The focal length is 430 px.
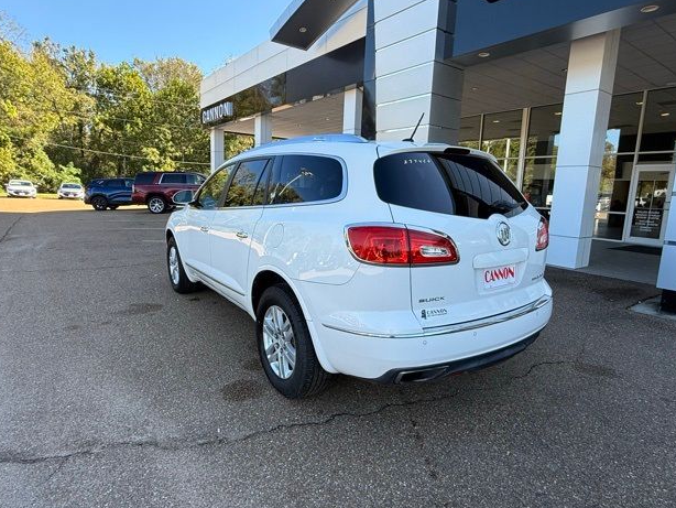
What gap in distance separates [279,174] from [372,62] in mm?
7701

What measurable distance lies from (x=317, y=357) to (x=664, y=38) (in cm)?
885

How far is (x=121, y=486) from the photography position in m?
2.19

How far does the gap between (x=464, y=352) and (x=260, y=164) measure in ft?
7.58

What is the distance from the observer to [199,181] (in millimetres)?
20719

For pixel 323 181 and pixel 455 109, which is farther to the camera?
pixel 455 109

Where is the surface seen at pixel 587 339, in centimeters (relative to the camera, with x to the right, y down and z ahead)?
(251, 86, 432)

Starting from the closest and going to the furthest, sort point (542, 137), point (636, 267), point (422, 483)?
point (422, 483), point (636, 267), point (542, 137)

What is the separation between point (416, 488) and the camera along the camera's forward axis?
222 cm

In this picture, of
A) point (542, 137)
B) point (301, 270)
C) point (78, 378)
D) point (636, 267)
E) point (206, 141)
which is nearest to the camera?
point (301, 270)

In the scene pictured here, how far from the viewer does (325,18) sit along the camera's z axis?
472 inches

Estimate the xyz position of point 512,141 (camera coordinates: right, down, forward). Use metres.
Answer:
(6.17, -3.97, 15.13)

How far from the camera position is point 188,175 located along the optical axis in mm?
20546

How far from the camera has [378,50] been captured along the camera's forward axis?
9685 mm

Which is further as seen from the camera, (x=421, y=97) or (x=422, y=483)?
(x=421, y=97)

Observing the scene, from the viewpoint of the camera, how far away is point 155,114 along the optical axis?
157 feet

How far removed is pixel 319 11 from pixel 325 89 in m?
2.01

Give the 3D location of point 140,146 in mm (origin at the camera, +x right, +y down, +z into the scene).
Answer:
(-22454, -12259, 48571)

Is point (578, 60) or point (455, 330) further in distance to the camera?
point (578, 60)

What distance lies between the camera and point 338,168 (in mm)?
2763

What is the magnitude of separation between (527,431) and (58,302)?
5.41 m

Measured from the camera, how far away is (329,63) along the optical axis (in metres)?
12.3

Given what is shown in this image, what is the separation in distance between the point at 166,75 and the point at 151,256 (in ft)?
183
